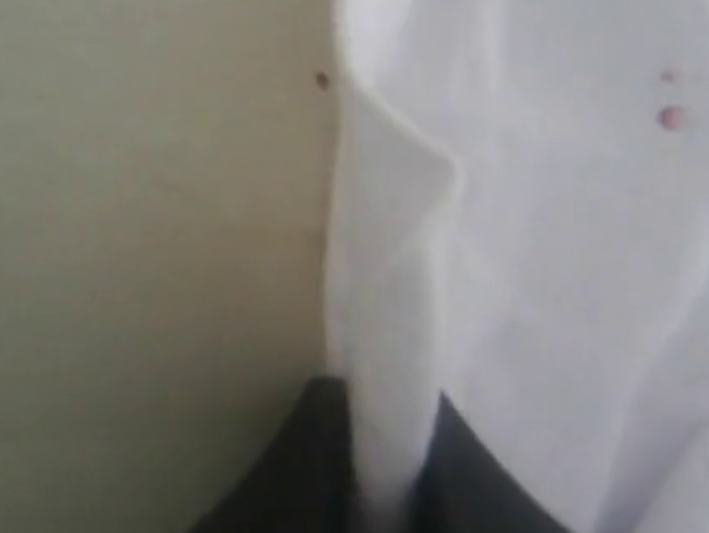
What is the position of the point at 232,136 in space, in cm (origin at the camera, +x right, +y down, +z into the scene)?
(-1.7, -1.8, 11.8)

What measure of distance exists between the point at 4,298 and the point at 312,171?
4.7 centimetres

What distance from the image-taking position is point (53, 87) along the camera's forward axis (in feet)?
0.331

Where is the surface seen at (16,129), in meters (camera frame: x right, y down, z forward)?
(-0.039, -0.016, 0.099)

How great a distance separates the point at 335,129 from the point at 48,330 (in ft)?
0.167

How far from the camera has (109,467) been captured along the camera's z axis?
0.113 meters

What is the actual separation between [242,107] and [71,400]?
46mm

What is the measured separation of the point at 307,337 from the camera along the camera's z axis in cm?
13.0

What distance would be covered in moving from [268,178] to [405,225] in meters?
0.024

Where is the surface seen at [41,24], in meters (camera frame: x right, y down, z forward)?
(-0.036, -0.028, 0.099)

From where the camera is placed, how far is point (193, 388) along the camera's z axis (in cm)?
11.9

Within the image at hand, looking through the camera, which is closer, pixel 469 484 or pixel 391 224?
pixel 469 484

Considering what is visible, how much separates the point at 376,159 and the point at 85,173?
4.5 centimetres

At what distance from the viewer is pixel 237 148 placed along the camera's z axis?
11.8 cm

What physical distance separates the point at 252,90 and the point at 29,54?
31mm

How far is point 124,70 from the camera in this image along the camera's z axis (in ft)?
0.348

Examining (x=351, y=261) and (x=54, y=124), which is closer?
(x=54, y=124)

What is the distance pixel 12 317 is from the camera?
4.07 inches

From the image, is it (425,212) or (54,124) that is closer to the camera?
(54,124)

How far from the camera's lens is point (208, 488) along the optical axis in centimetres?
12.2

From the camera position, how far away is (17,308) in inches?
4.08
